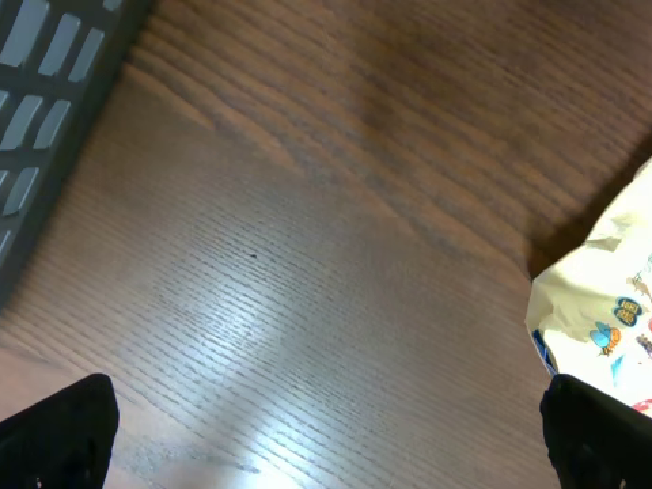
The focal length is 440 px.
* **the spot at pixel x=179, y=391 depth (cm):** 28
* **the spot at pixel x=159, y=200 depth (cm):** 26
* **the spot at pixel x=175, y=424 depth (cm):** 28
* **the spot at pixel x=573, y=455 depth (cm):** 8
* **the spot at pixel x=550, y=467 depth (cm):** 27
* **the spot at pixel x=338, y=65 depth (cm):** 24
